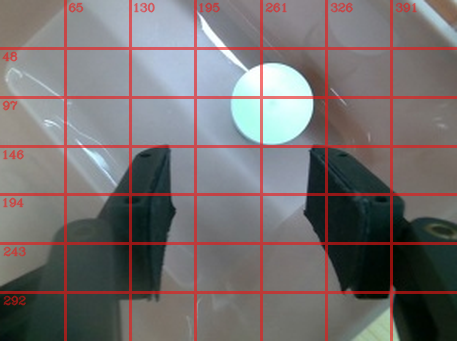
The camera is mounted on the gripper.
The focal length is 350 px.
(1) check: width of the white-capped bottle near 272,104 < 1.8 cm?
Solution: no
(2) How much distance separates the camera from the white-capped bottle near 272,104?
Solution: ~16.7 cm
